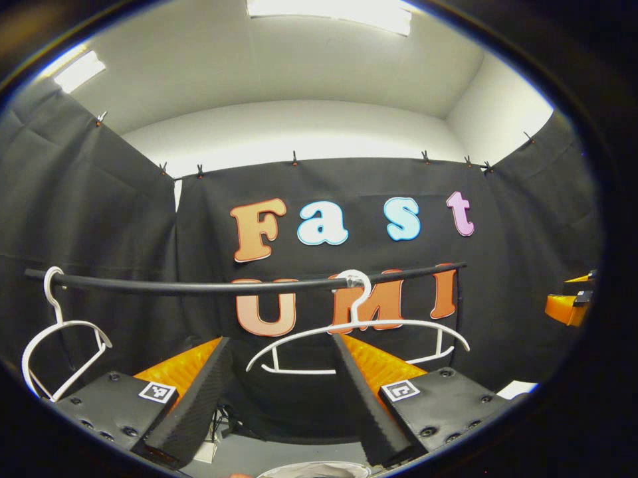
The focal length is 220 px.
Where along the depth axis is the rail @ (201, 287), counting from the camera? About 20.2cm
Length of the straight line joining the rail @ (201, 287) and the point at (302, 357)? About 91.6cm
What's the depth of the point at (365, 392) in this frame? About 7.2cm
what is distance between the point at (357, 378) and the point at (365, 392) About 1.4cm
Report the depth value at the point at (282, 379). About 84.1cm
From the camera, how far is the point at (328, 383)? About 86.7cm
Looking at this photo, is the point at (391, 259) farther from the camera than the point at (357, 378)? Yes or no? Yes
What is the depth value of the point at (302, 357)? About 89.2cm
